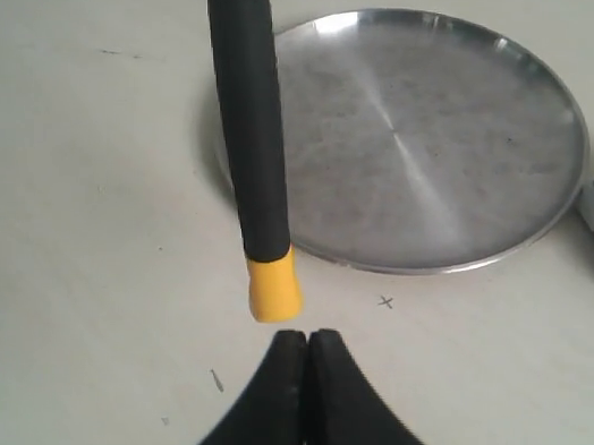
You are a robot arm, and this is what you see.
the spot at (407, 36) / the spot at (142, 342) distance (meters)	0.327
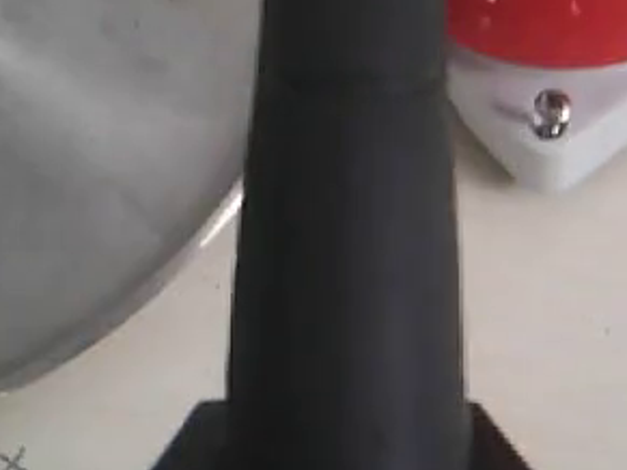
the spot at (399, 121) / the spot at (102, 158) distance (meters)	0.202
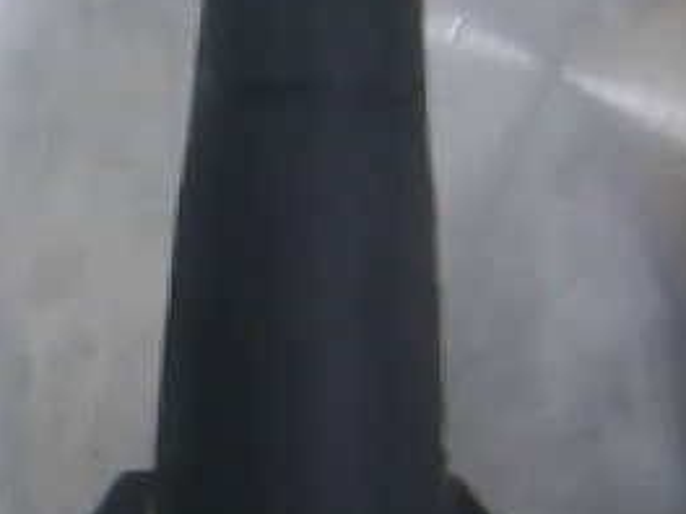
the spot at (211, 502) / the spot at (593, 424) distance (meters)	0.075
